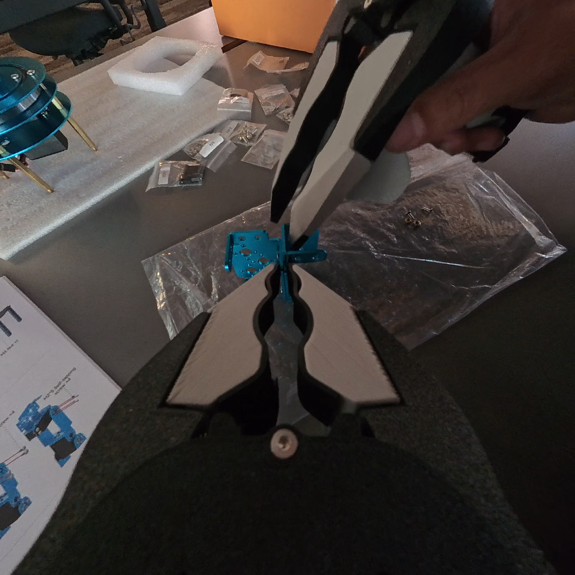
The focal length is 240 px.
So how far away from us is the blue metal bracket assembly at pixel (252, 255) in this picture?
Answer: About 16.0 cm.
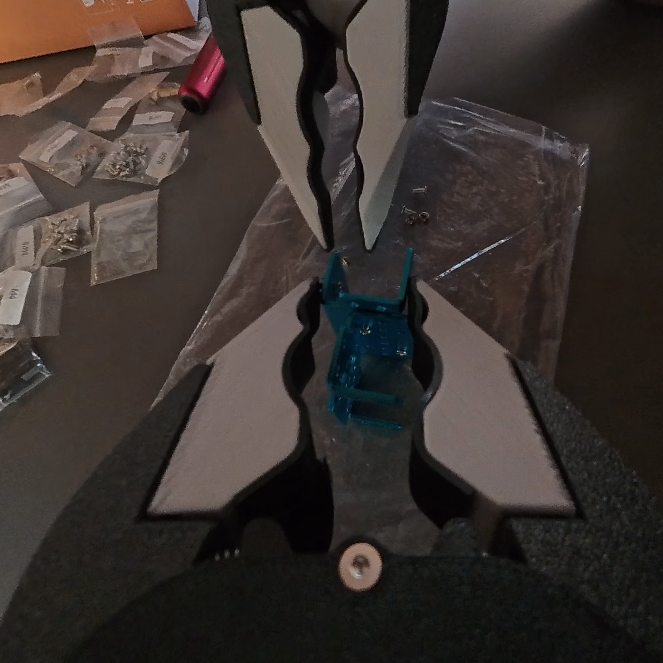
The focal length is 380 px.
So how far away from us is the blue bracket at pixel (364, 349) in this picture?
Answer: About 16.8 cm.
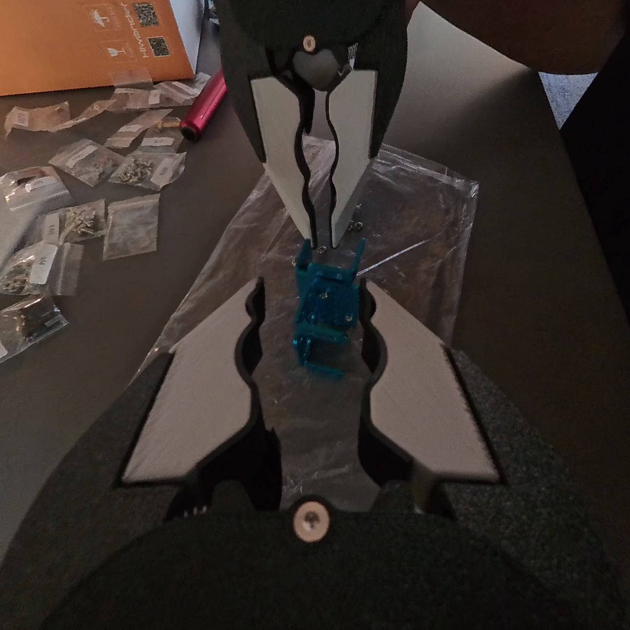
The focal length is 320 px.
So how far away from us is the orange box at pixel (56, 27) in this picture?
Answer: About 29.2 cm.
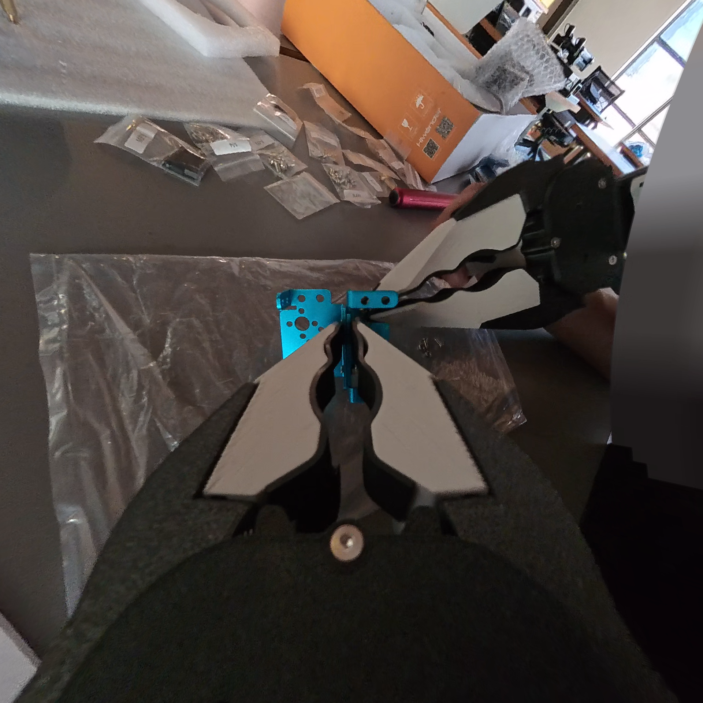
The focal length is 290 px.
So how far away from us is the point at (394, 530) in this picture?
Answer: About 16.4 cm.
